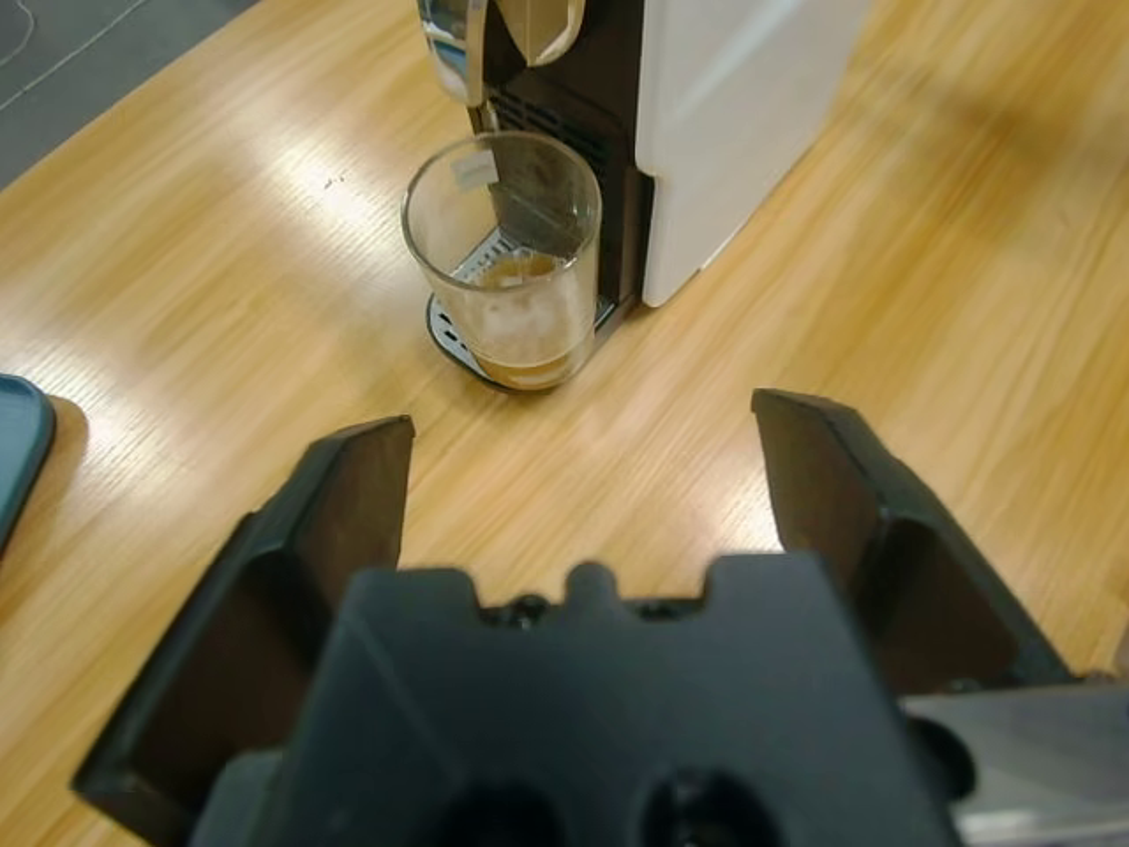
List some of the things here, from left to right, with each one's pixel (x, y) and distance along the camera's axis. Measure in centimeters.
blue tray: [27, 417]; 28.3 cm
clear glass cup: [574, 198]; 21.2 cm
white coffee machine: [687, 115]; 18.1 cm

